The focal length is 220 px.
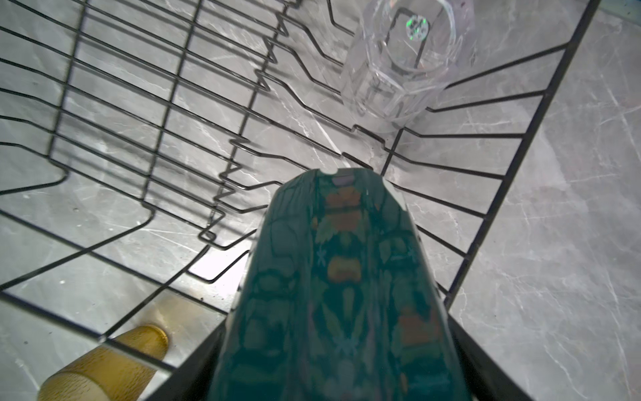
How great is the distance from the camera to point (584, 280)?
0.844ft

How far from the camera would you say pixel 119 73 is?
0.238m

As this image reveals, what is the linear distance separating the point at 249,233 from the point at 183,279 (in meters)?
0.100

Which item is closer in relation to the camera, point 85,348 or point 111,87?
point 111,87

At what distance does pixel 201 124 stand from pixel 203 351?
235 mm

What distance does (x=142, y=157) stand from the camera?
0.816ft

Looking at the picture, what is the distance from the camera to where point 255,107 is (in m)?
0.239

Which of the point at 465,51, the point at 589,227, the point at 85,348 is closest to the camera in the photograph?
the point at 465,51

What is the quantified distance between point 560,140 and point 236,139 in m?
0.349

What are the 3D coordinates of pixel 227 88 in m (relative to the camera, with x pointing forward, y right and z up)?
(0.237, -0.115, 0.104)

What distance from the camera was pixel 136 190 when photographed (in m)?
0.254

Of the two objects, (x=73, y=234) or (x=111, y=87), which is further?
(x=73, y=234)

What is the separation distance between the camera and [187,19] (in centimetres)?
22.8

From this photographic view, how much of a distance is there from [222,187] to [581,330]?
44.4 centimetres

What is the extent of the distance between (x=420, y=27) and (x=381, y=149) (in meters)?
0.124

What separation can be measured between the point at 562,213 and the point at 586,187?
3.6cm

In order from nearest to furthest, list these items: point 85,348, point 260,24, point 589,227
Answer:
point 260,24 < point 589,227 < point 85,348

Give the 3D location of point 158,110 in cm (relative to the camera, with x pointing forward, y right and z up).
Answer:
(24.1, -19.1, 8.3)

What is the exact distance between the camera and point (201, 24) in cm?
23.1

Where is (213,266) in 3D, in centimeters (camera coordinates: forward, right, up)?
(26.3, -14.4, -8.1)

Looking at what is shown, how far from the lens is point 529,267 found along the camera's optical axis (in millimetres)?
257

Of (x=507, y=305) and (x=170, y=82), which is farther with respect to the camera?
(x=507, y=305)

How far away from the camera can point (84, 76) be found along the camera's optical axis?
23.9cm
